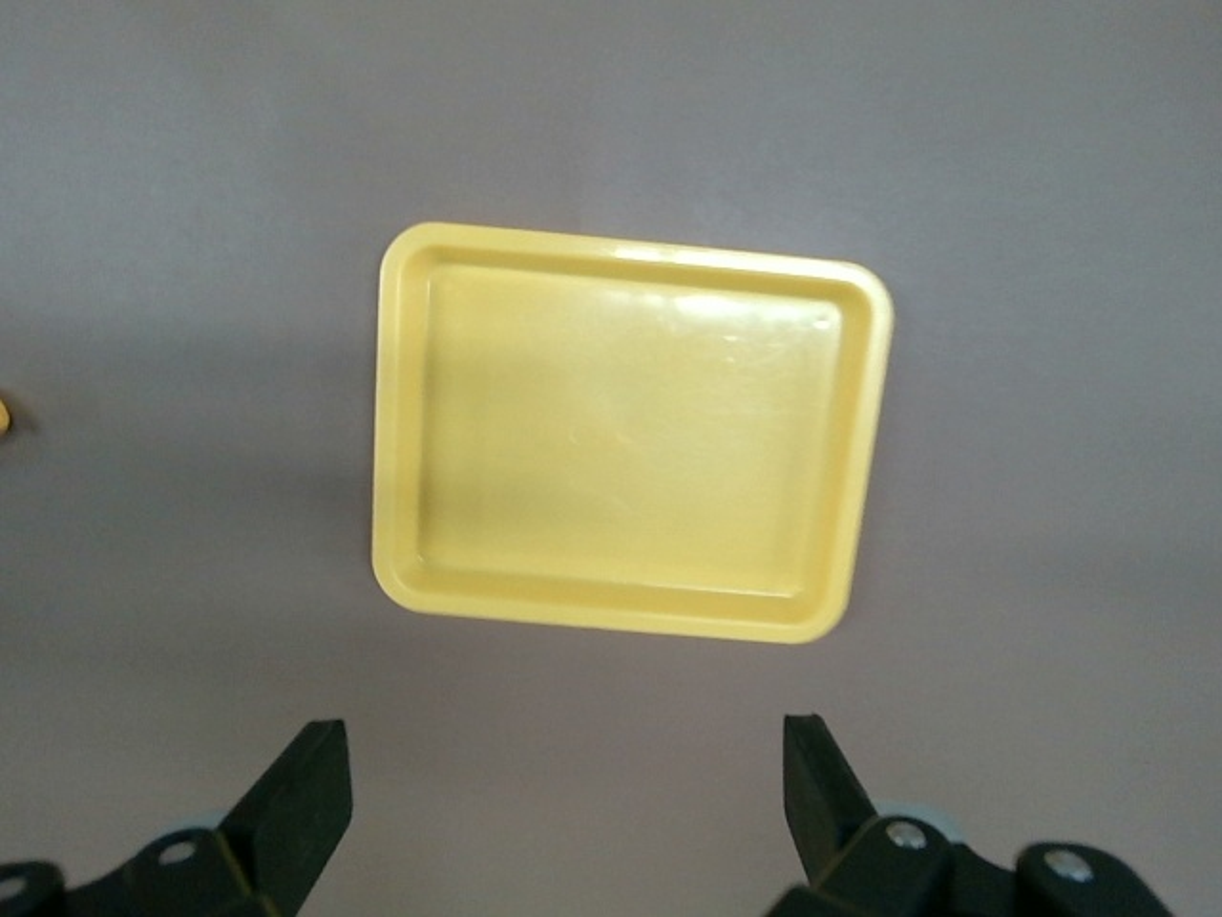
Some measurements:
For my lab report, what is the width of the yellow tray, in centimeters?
33.8 cm, roughly.
